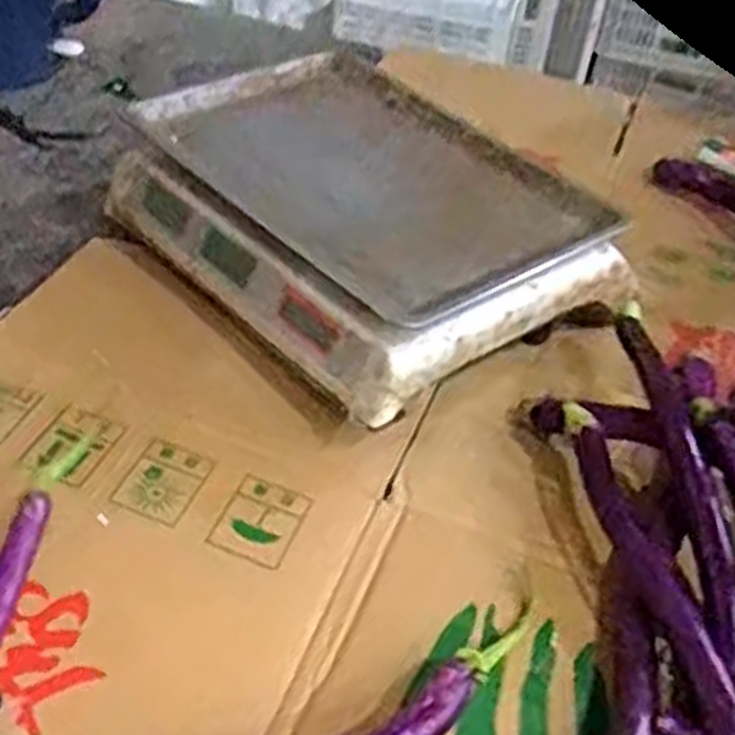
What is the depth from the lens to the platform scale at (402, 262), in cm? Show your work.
Edge pixels: (128, 108), (633, 292)
Physical size parallel to the image plane ≈ 41.4 cm
Size in the image = √((633 - 128)² + (292 - 108)²) = 537 px
Focal length ≈ 1010 px
Distance = focal length · physical size / size in the image = 1010 · 41.4 / 537 = 77.9 cm
